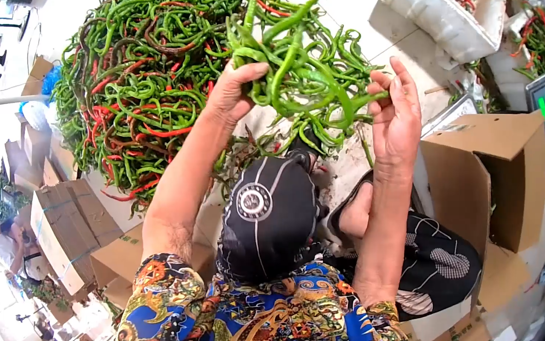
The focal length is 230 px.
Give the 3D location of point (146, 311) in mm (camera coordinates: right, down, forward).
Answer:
(-128, 152, 177)

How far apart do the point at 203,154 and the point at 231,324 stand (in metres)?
0.244

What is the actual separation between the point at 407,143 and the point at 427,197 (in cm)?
39.5

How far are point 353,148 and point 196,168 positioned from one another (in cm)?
47.0

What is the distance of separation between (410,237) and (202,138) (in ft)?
1.389

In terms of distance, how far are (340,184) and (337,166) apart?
57 millimetres

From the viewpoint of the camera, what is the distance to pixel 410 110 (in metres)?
0.243

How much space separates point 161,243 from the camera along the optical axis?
0.912 ft

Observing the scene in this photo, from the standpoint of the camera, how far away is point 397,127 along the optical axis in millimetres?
249

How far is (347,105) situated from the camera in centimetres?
25.2

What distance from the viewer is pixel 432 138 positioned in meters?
0.448

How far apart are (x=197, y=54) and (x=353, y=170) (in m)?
0.553

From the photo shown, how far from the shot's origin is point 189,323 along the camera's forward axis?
18.5 cm

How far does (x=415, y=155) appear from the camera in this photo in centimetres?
25.1

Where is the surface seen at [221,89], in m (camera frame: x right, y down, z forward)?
(-0.074, -0.119, 0.312)

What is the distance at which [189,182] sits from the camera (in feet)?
1.075

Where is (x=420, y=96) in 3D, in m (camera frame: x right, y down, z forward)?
(0.458, -0.216, 0.552)

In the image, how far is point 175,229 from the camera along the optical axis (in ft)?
1.018
